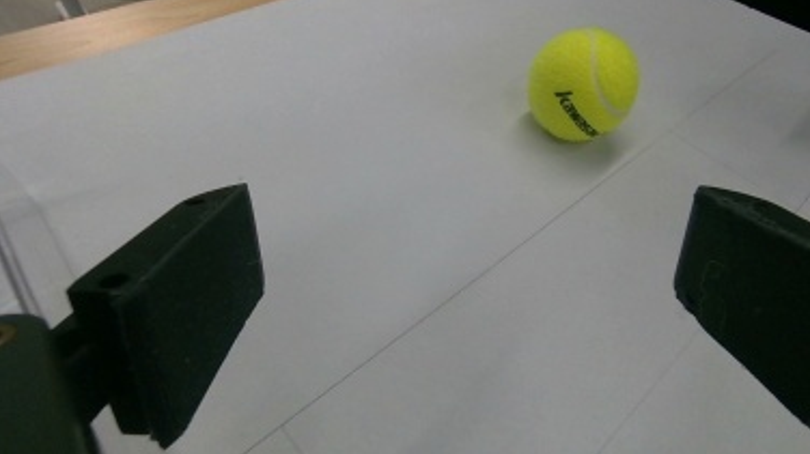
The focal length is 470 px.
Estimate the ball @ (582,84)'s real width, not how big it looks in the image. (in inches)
I'd put it at 2.5 inches.

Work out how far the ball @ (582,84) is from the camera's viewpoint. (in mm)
Somewhere near 263 millimetres.

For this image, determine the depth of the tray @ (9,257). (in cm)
21.7 centimetres from the camera.

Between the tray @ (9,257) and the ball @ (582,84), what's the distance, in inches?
11.9 inches or so.

